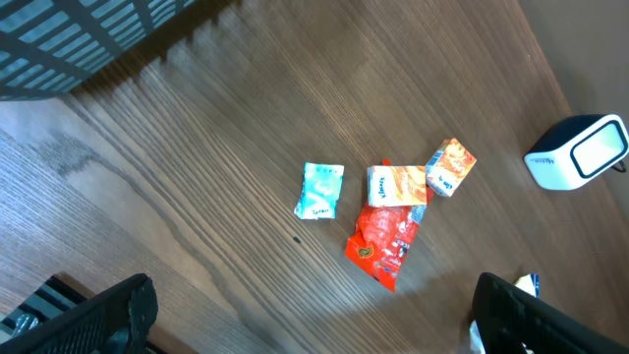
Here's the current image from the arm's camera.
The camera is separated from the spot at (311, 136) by 42.2 cm.
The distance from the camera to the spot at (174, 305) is 39.0 cm.
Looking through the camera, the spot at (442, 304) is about 53.2 cm away.
